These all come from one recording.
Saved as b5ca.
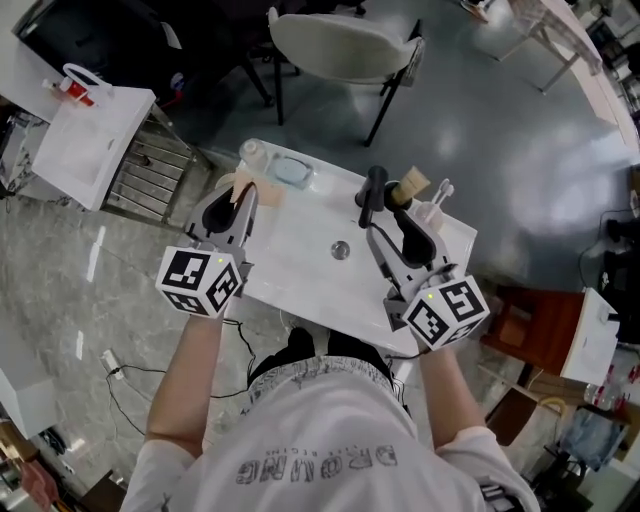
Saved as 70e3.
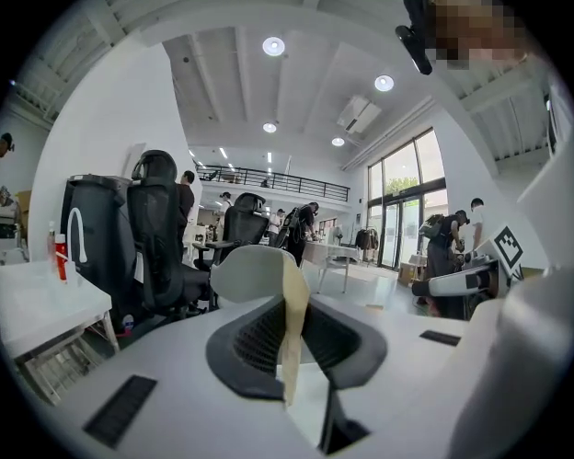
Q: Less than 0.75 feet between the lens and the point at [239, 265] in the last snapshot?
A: nope
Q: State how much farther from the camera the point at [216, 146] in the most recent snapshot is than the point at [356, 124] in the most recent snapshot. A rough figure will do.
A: approximately 4 feet
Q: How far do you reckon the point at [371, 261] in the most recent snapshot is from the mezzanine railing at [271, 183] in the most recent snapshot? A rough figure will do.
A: approximately 16 feet
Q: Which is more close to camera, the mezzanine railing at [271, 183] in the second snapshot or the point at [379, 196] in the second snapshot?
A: the point at [379, 196] in the second snapshot
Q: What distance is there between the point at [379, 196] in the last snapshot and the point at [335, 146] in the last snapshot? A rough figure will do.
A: approximately 9 feet
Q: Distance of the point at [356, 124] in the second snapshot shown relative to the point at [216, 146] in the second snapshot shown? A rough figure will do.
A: approximately 18 feet
